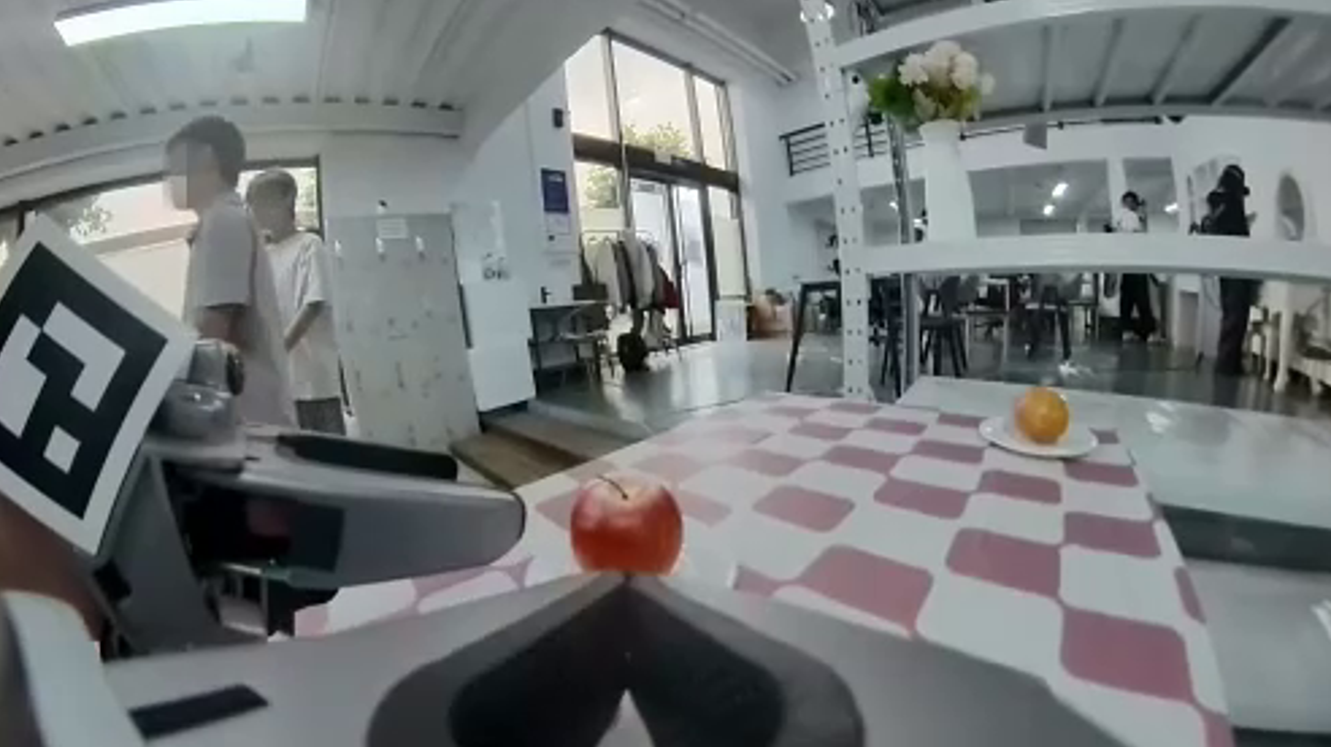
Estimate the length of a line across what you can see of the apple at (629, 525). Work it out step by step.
True size ~ 7.5 cm
Opposite edges: (569, 525), (683, 525)
Size in pixels = 683 - 569 = 114 px
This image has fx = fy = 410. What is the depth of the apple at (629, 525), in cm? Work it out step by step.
Distance from the camera = focal length * true size / size in pixels = 410 * 7.5 / 114 = 27.0 cm
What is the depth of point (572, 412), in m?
2.822
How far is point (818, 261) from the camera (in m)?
5.908
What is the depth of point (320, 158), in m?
2.446
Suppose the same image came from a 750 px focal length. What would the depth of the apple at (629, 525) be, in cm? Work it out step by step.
Distance from the camera = focal length * true size / size in pixels = 750 * 7.5 / 114 = 49.3 cm
